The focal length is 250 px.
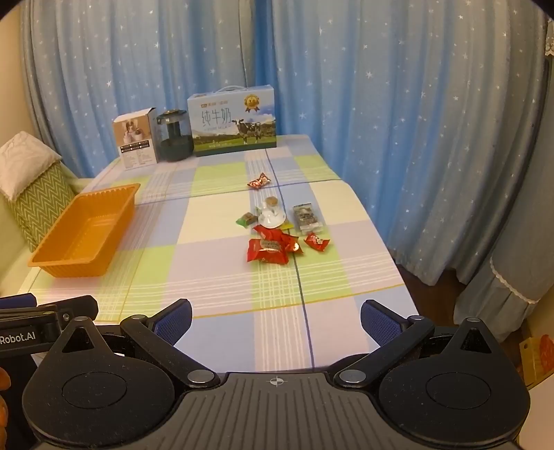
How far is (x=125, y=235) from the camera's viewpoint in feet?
1.674

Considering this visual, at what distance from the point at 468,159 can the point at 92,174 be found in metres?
2.005

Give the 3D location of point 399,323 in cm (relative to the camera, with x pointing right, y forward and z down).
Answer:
(4.8, 8.9, 3.3)

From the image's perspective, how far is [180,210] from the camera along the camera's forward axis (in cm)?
57.1

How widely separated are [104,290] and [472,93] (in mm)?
1304

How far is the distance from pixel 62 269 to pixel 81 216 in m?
0.226

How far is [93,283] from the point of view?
40.0 cm

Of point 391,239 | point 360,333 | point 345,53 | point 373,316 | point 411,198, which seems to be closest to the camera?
point 373,316

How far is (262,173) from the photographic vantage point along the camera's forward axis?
684 mm

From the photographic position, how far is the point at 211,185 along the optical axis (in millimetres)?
650

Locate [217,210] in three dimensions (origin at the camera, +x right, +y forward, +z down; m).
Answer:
(-0.130, 0.562, -0.064)

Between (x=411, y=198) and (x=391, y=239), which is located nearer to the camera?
(x=411, y=198)

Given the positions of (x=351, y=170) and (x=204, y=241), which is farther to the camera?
(x=351, y=170)

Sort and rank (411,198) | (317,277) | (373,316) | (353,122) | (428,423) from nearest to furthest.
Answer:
(428,423)
(373,316)
(317,277)
(353,122)
(411,198)

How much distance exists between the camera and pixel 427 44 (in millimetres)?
643

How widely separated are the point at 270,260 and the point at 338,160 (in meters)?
0.760

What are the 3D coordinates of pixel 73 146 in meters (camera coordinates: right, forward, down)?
(-1.276, 1.181, -0.582)

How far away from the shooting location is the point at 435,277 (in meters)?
1.220

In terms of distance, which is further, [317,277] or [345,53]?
[345,53]

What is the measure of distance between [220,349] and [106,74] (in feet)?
4.362

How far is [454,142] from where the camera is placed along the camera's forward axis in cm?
84.6

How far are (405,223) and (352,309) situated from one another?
1.067 metres

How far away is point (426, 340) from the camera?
0.239 ft
